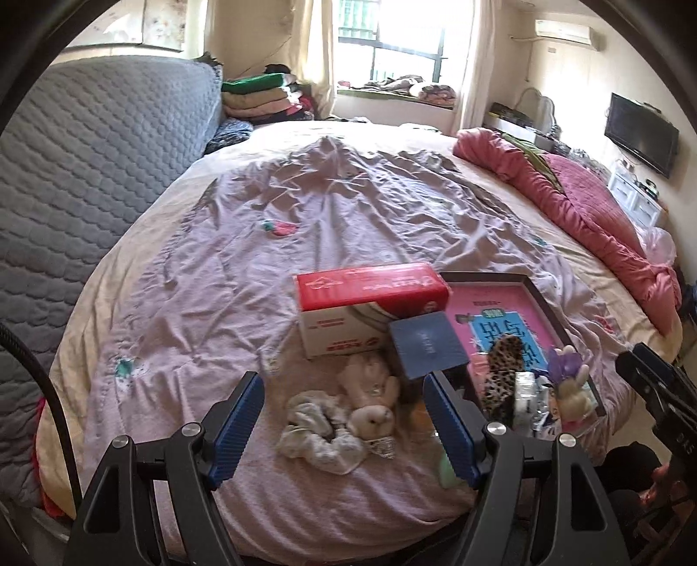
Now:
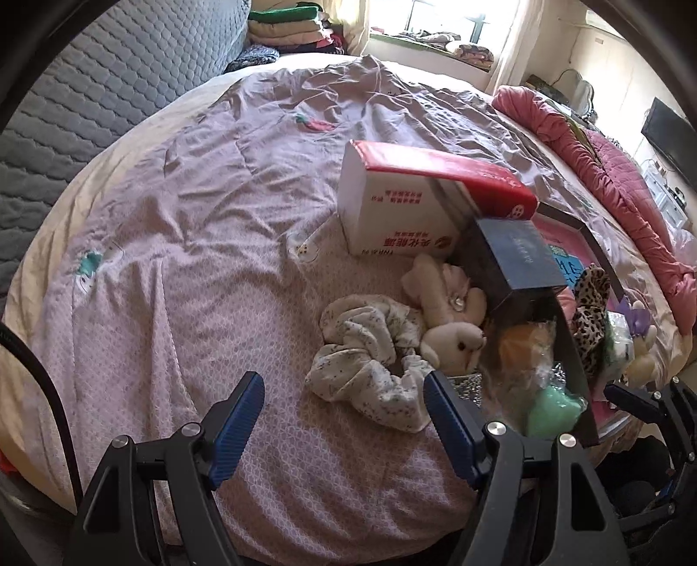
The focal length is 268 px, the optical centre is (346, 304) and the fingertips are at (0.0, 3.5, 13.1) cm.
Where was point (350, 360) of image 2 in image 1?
[300, 434]
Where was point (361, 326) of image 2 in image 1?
[305, 415]
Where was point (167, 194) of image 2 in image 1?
[172, 315]
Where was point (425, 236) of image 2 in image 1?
[356, 341]
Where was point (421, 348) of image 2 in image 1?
[347, 423]
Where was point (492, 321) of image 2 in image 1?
[407, 397]
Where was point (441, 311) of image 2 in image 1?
[361, 399]
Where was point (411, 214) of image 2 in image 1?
[340, 331]
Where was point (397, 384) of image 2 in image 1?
[326, 447]
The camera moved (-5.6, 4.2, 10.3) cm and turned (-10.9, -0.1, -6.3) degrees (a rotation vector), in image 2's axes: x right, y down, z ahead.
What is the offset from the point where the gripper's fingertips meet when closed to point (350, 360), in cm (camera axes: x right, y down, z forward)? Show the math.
Match in image 1: (300, 434)
Lens distortion: too large to triangulate
Depth by eye ≈ 14.5 cm
Right of the camera = (x - centre x) · depth / focal length = (350 - 346) · 14.5 / 268 = 0.2 cm
Down from the camera = (y - centre y) · depth / focal length = (360 - 304) · 14.5 / 268 = 3.0 cm
From the fingertips = (right, down, depth) - fingertips = (0.2, 3.0, 14.5) - (0.0, 3.5, 13.1) = (0.2, -0.5, 1.4) cm
Between the fingers? no
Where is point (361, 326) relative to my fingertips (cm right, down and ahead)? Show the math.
Match in image 1: (305, 415)
Lens distortion: too large to triangulate
Depth by eye ≈ 15.1 cm
Right of the camera = (x - centre x) · depth / focal length = (361 - 346) · 15.1 / 268 = 0.8 cm
Down from the camera = (y - centre y) · depth / focal length = (326 - 304) · 15.1 / 268 = 1.2 cm
From the fingertips = (right, down, depth) - fingertips = (0.8, 1.2, 15.1) - (0.0, 3.5, 13.1) = (0.8, -2.3, 2.0) cm
Between the fingers? no
